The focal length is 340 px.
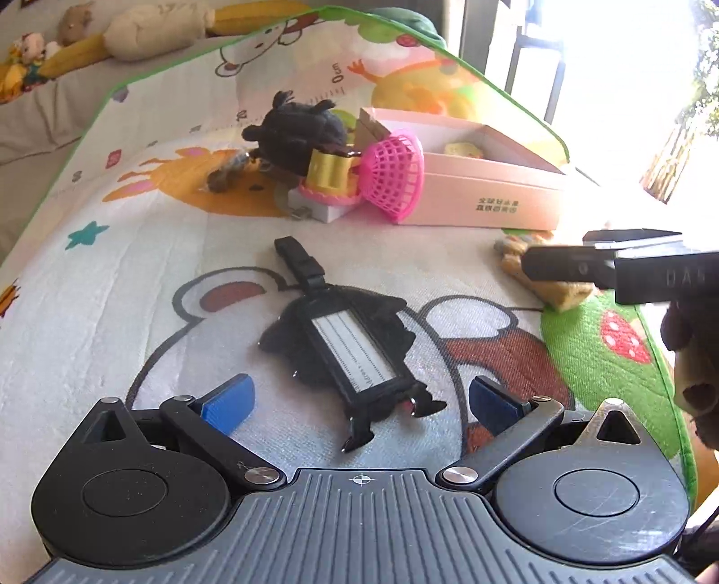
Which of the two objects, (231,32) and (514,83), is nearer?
(231,32)

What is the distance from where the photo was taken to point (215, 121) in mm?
573

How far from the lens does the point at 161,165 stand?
345 millimetres

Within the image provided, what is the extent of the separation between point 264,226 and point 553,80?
9.896 ft

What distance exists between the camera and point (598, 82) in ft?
5.57

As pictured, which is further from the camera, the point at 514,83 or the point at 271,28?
the point at 514,83

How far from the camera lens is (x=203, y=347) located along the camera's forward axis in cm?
17.1

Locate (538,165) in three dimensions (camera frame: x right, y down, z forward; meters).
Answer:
(0.215, -0.159, 0.343)

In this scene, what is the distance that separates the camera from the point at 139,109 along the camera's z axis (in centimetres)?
56.3

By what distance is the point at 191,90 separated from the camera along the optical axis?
0.58m

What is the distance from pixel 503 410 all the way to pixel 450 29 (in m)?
0.97

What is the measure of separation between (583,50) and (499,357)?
3.00 meters

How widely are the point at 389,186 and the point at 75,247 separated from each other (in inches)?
10.83

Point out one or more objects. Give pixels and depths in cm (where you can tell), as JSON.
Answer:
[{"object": "yellow cup", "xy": [328, 171], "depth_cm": 25.8}, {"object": "black plush animal", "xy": [297, 130], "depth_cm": 27.3}, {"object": "black luggage tag", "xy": [351, 346], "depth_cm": 17.1}, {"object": "pink mesh basket", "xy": [396, 171]}]

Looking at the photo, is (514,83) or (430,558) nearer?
(430,558)

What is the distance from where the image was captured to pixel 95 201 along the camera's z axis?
27.1cm

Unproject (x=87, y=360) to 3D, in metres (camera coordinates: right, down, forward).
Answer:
(-0.155, 0.036, 0.142)

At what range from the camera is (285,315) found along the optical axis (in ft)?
0.64
